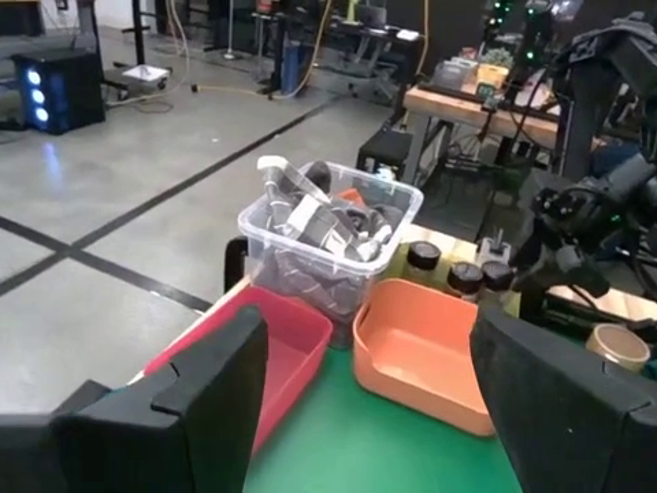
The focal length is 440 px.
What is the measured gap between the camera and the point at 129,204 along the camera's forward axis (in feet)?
8.422

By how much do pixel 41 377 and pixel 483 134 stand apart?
1942 mm

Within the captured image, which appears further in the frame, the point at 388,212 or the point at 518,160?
the point at 518,160

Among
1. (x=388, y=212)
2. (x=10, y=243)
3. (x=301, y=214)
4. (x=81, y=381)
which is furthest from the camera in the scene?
(x=10, y=243)

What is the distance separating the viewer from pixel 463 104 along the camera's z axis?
193.2 centimetres

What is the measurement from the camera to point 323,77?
5.465 meters

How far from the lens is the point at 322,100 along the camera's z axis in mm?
4971

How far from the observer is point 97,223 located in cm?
236.2

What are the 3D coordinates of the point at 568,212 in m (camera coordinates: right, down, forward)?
(0.263, -0.037, 0.483)

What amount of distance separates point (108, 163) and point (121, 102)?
1.398 meters

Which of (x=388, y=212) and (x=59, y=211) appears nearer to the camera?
(x=388, y=212)

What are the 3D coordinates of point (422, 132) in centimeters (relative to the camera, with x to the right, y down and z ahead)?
(43.7, -53.3, 207.5)

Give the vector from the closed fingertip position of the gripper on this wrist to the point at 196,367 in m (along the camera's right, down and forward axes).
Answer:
(-0.031, 0.000, -0.038)

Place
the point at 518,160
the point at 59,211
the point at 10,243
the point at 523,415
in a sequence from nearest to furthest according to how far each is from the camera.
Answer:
1. the point at 523,415
2. the point at 10,243
3. the point at 59,211
4. the point at 518,160

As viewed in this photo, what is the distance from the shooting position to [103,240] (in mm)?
2247

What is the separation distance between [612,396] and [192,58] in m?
6.215

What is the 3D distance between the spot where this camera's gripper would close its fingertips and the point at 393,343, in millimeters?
508

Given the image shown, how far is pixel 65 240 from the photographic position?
7.237 ft

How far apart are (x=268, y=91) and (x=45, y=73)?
2294mm

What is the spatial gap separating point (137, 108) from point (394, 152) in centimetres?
271.7

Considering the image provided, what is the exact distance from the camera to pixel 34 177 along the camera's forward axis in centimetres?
270.9

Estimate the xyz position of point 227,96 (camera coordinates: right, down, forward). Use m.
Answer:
(-1.064, -1.582, 4.685)

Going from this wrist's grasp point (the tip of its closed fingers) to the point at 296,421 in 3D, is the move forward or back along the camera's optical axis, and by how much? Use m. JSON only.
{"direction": "forward", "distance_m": 0.375}

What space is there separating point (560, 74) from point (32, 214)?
2601 millimetres

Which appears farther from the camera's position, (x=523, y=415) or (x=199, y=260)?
(x=199, y=260)

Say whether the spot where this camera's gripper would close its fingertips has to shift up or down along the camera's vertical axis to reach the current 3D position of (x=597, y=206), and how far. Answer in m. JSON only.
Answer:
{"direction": "up", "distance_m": 0.063}

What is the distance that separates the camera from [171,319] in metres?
1.836
